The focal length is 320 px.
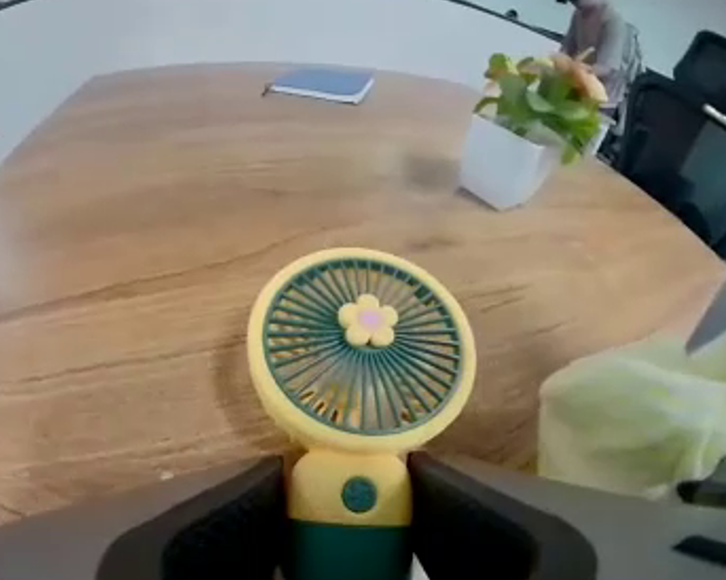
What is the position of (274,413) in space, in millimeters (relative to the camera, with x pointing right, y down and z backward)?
(-27, 38, -91)

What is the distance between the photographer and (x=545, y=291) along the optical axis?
0.212 metres

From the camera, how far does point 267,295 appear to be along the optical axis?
0.350ft

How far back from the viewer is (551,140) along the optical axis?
0.226 metres

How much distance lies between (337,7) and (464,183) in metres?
0.681

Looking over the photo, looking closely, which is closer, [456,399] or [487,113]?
[456,399]

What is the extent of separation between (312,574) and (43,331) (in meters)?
0.162

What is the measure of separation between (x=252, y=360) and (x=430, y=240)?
0.538ft

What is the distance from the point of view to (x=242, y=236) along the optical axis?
0.190m

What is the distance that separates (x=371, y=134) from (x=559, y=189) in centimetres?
24.6

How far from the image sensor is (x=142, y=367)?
11.7cm

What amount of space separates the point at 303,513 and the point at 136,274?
150mm

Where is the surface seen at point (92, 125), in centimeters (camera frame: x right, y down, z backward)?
(-32.5, -20.6, -29.2)

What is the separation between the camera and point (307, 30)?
64.7 centimetres

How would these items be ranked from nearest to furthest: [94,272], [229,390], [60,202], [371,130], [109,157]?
[229,390]
[94,272]
[60,202]
[109,157]
[371,130]

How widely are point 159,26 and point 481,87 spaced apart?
3.036ft

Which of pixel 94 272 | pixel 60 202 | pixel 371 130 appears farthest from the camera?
pixel 371 130

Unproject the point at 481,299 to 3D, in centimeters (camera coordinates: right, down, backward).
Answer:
(7.3, 0.5, -19.2)

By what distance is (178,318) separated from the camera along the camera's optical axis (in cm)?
13.9

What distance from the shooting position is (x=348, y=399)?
0.096 m

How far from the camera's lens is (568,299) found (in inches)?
8.34

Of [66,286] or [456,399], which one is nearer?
[456,399]

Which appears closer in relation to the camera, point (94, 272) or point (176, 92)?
point (94, 272)
